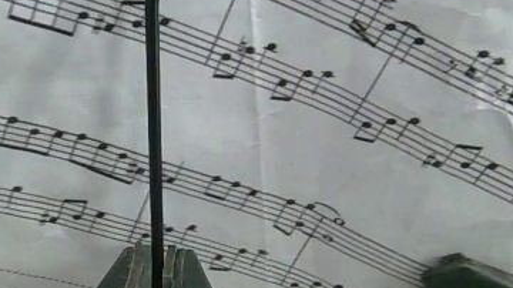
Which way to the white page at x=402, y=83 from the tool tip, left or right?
Relative to the end effector, the white page at x=402, y=83 falls on the right.

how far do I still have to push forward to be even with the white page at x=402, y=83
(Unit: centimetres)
Along the tool axis, the white page at x=402, y=83 sits beyond the tool tip by 2.7 centimetres.

